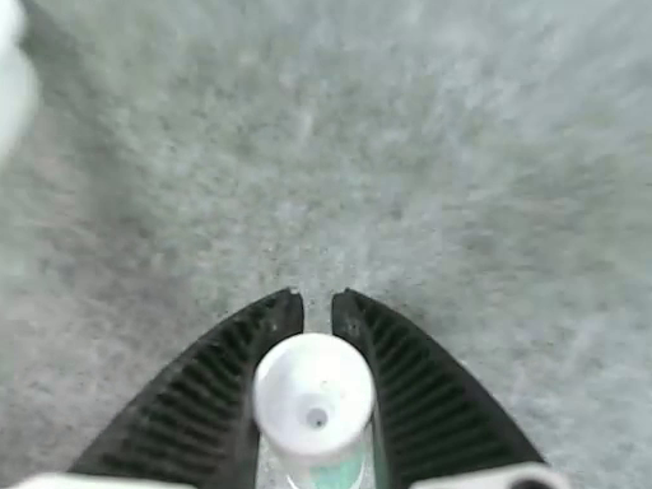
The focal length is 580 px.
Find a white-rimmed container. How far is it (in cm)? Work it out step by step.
Location: (313, 385)
Edges: (257, 421), (368, 421)
Apparent size = 368 - 257 = 111 px
Real size ≈ 2.0 cm
Depth = focal length * real size / apparent size = 580 * 2.0 / 111 = 10.5 cm
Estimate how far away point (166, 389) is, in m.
0.099
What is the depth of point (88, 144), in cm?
13.9
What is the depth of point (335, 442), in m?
0.103
